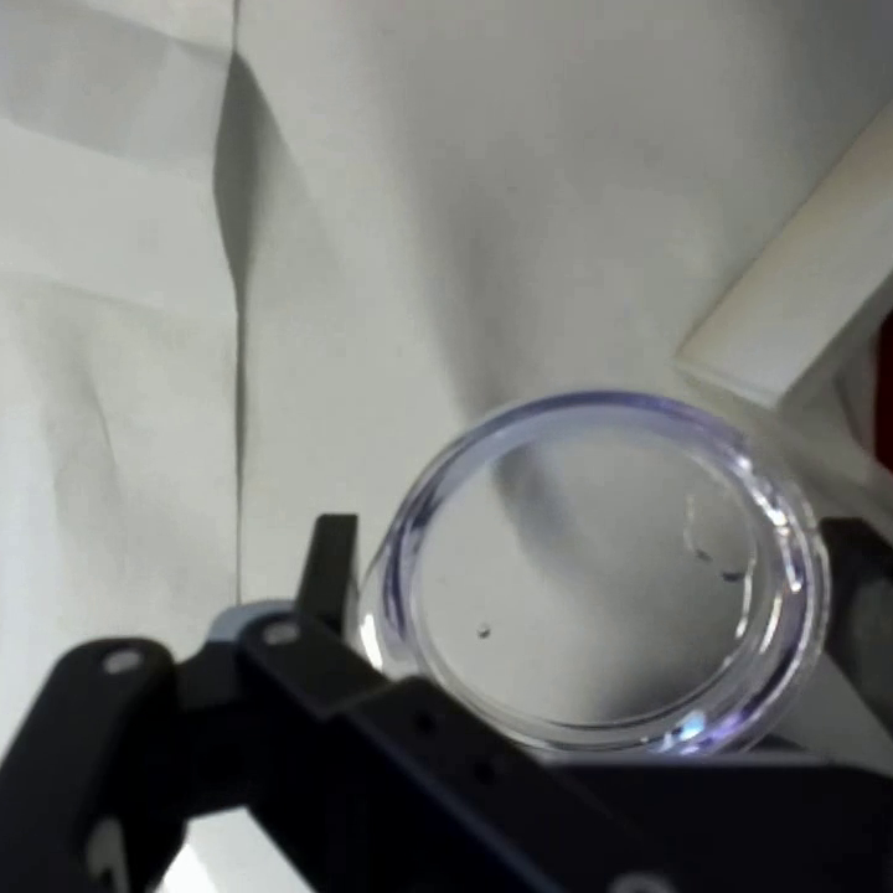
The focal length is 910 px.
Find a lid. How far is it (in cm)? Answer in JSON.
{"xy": [604, 595], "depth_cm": 22.1}
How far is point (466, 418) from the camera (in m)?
0.212
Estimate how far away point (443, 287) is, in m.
0.206
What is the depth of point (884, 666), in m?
0.135
